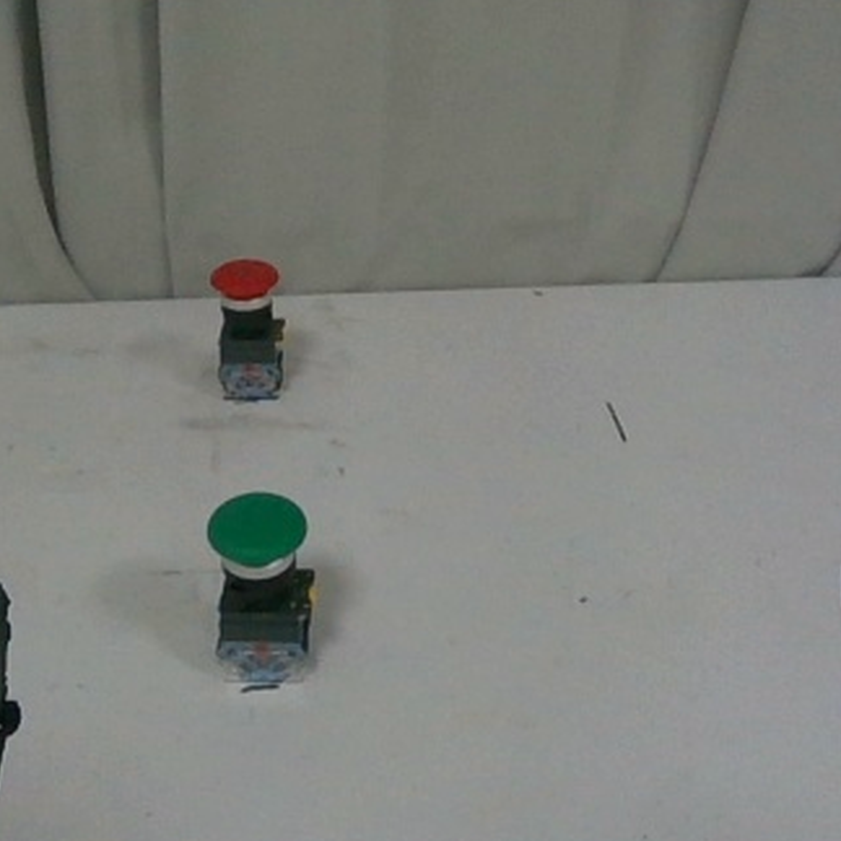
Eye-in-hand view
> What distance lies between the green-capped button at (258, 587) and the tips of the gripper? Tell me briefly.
approx 30 cm
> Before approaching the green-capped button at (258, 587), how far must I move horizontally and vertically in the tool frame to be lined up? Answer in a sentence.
Move 3 cm left and 20 cm down.
